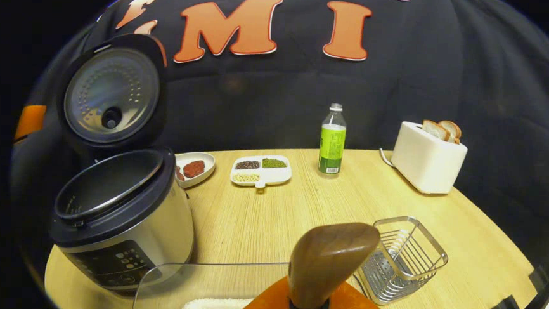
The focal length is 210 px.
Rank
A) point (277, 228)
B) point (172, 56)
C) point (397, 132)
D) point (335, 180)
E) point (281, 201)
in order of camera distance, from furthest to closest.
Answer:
point (397, 132), point (172, 56), point (335, 180), point (281, 201), point (277, 228)

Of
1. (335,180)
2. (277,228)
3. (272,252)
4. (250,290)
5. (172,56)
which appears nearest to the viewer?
(250,290)

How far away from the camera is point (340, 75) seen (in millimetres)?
612

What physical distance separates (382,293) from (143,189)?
0.29 meters

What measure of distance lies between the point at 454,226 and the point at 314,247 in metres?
0.44

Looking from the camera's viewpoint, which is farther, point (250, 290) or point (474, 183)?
point (474, 183)

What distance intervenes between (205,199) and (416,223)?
0.41 m

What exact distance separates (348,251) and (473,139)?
91.3 centimetres

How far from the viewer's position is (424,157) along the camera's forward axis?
39.1cm

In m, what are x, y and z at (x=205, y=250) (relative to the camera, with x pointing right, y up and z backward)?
(-0.121, -0.171, -0.286)

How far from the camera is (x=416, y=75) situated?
574 millimetres

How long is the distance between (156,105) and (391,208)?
50.2cm

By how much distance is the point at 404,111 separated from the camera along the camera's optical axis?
0.64m

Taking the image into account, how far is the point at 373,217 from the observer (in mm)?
343

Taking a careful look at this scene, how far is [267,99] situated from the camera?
0.66m

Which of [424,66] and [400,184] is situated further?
[424,66]

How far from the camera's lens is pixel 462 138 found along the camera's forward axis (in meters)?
0.58

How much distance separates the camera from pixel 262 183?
0.47 m

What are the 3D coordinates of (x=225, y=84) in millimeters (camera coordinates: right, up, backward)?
(-172, 270, -642)

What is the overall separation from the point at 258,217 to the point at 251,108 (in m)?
0.45

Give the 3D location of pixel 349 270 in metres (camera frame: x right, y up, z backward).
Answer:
(0.026, -0.047, -0.059)

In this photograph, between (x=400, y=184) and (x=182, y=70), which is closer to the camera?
(x=400, y=184)

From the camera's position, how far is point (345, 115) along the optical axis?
673 mm
